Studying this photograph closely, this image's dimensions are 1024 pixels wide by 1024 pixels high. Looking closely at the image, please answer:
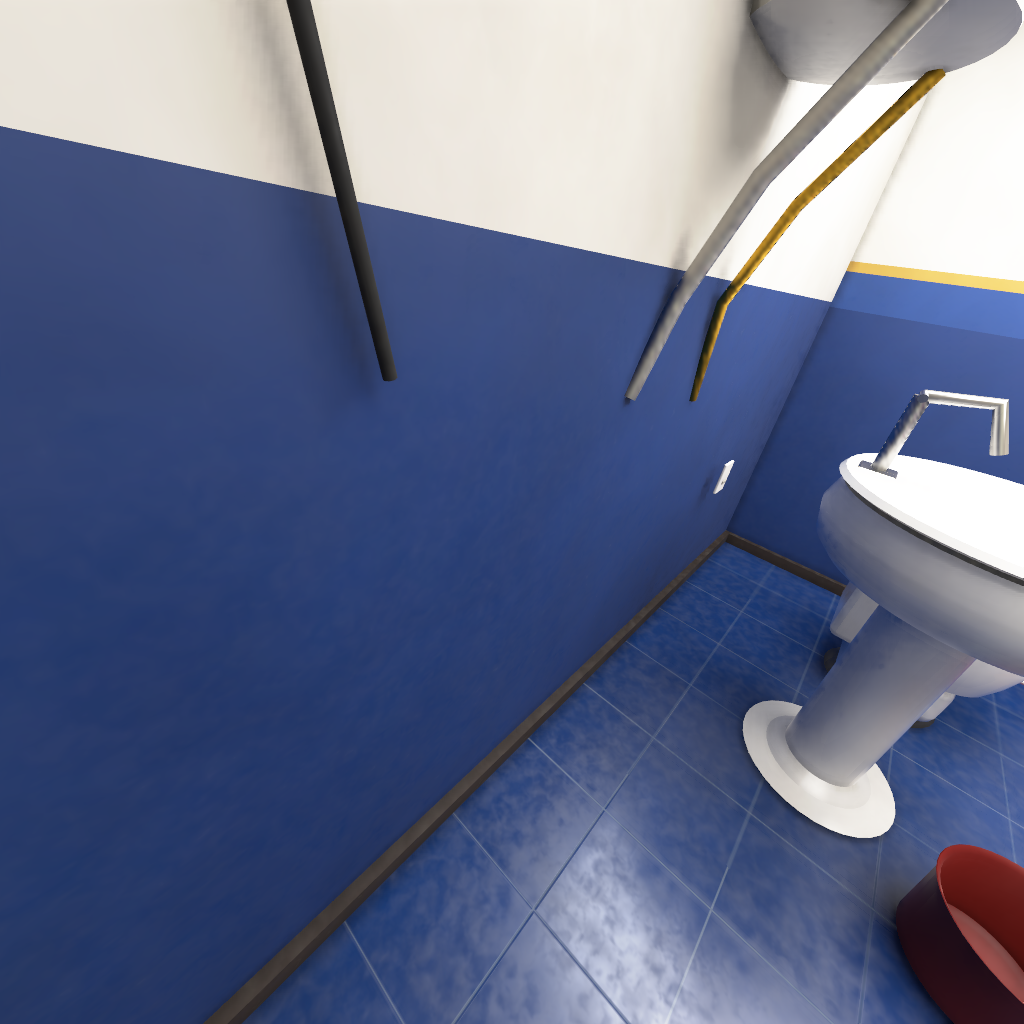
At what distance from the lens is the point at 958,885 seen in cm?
115.0

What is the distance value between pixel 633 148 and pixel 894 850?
74.76 inches

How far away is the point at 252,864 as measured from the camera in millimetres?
703

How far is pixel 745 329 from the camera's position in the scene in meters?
1.338

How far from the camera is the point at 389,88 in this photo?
0.375 meters

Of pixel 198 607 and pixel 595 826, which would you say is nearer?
pixel 198 607

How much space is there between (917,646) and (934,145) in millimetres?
1994

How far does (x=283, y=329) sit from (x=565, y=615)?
1.050 metres

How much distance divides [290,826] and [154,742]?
1.215ft

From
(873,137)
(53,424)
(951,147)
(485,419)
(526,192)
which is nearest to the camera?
(53,424)

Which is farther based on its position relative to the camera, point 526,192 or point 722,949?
point 722,949

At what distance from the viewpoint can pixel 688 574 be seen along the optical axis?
2278mm

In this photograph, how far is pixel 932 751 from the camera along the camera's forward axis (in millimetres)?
1612

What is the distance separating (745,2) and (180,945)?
1653mm

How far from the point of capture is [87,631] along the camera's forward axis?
386 mm

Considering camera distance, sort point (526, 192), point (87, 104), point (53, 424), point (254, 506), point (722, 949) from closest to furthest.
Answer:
point (87, 104)
point (53, 424)
point (254, 506)
point (526, 192)
point (722, 949)

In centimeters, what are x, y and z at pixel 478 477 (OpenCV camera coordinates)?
(-5.3, -5.4, 69.6)

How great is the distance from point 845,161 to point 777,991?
175.5 centimetres

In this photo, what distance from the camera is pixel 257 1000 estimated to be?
33.47 inches

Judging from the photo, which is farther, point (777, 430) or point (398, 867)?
point (777, 430)

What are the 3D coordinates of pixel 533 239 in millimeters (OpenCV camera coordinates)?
(28, -349, 566)

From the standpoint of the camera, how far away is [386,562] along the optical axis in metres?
0.626

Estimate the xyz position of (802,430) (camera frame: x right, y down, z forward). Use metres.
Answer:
(1.519, -0.426, 2.312)
